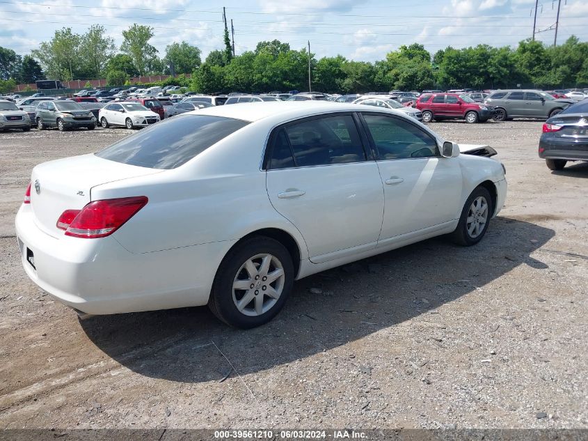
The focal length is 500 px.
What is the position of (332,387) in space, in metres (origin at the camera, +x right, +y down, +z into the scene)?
(0.24, 1.05, 3.19)

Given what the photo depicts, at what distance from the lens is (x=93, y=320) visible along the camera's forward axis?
4105 mm

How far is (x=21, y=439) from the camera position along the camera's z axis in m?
2.73

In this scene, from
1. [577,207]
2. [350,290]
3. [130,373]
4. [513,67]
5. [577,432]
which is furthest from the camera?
[513,67]

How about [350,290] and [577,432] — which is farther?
[350,290]

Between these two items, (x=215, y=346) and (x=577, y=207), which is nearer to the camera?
(x=215, y=346)

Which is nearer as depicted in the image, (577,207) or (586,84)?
(577,207)

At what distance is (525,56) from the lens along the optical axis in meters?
66.4

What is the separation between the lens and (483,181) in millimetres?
5668

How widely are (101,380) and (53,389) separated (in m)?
0.28

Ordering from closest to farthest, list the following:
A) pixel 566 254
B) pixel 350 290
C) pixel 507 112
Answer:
pixel 350 290
pixel 566 254
pixel 507 112

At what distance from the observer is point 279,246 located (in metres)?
3.90

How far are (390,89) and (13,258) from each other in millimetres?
62856

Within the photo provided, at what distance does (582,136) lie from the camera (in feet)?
32.1

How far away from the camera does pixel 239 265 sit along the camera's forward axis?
368 centimetres

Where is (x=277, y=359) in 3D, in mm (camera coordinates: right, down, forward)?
(-116, 965, 3498)

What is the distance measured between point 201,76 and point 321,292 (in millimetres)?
55106

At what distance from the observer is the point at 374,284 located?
4.81 metres

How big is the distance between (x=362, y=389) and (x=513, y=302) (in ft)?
6.34

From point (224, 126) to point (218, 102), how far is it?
25.7 metres

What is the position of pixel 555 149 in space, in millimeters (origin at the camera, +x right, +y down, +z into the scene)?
(5326, -1445, 10266)

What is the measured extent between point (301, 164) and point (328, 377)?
1678mm

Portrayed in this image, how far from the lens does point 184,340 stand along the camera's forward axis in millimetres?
3787
